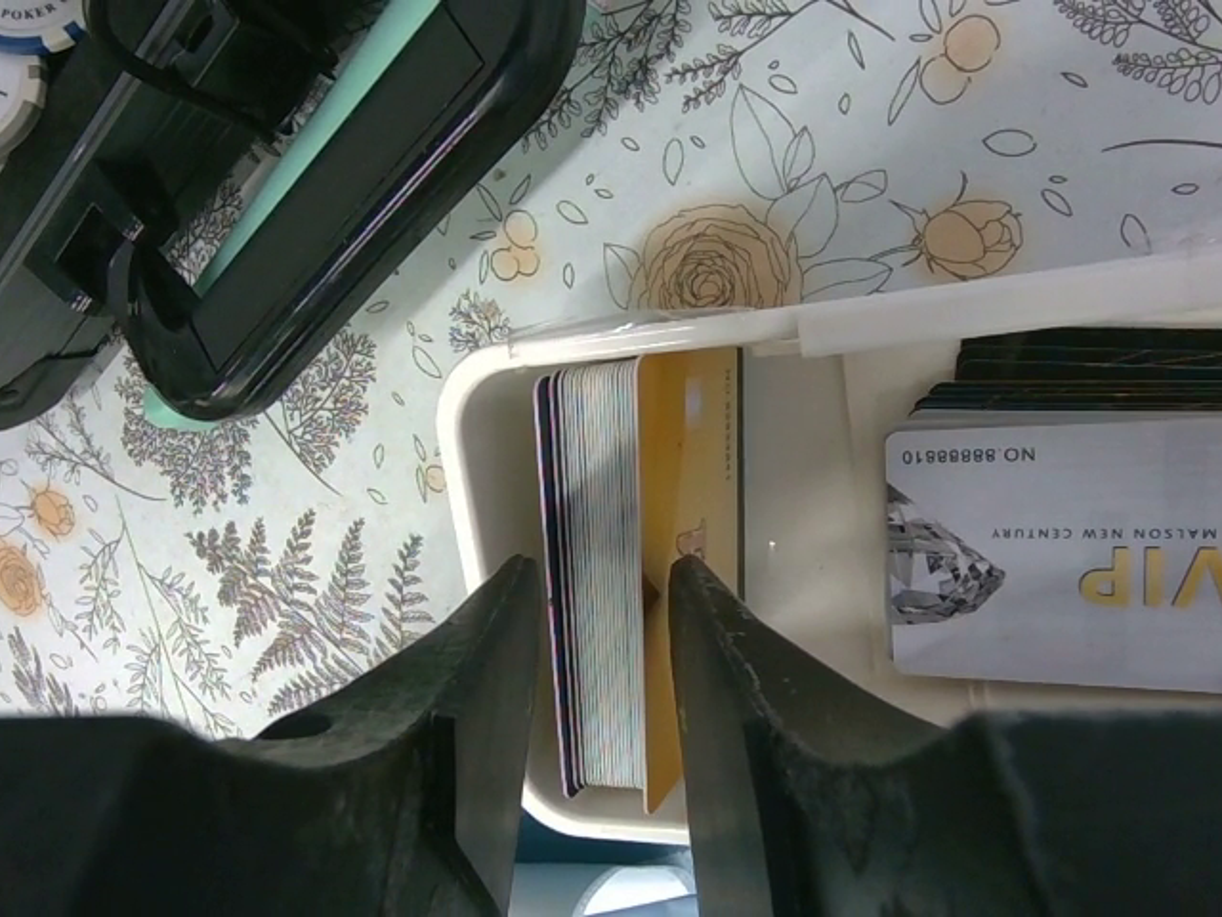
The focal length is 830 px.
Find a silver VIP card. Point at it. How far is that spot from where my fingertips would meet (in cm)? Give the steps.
Where the fingertips would meet: pixel (603, 569), depth ≈ 14.9 cm
Silver VIP card: pixel (1154, 553), depth ≈ 15.7 cm
Ahead = object depth - fingertip depth = 15.7 - 14.9 = 0.8 cm
Right of the fingertips ≈ 10.6 cm
Down from the fingertips ≈ -0.2 cm
Distance = √(ahead² + right² + down²) = √(0.8² + 10.6² + (-0.2)²) = 10.6 cm
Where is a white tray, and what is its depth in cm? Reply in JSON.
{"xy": [827, 402], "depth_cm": 18.7}
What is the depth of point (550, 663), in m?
0.16
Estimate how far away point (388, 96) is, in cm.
15.2
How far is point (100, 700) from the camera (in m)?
0.30
